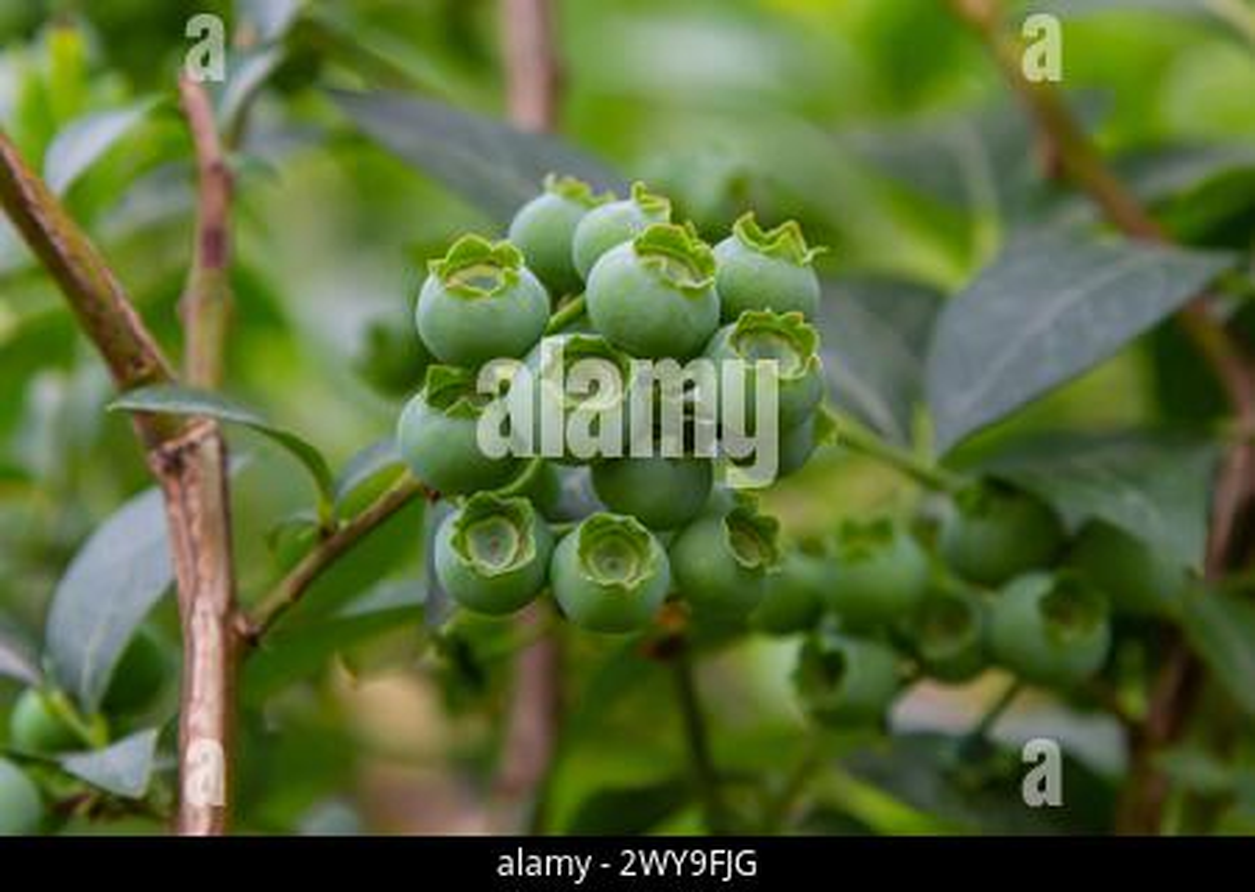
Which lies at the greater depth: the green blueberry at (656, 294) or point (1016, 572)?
Point (1016, 572)
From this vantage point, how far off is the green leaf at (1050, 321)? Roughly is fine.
About 343 mm
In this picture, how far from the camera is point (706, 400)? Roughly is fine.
About 270 mm
